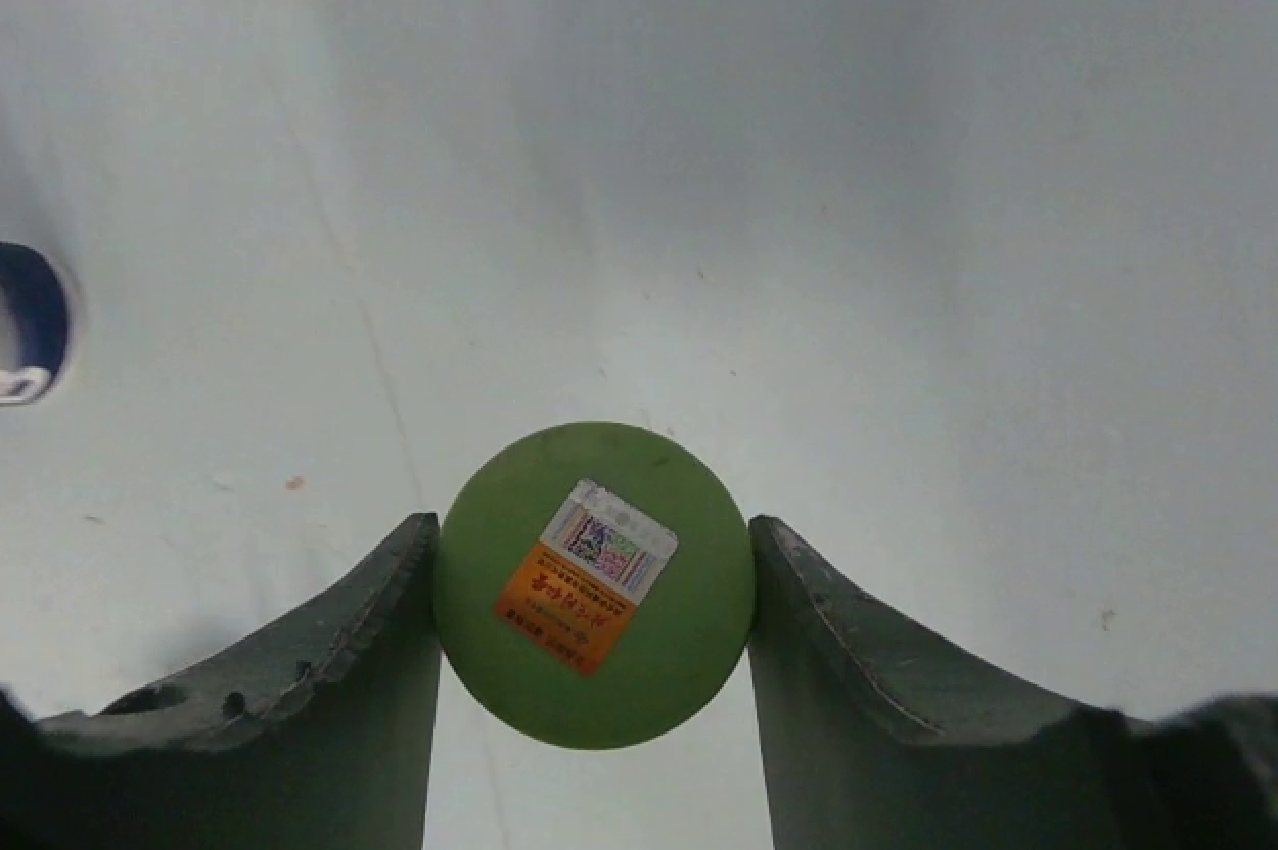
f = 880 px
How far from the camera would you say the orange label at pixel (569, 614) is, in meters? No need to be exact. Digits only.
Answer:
0.13
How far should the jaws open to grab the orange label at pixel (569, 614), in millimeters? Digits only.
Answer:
12
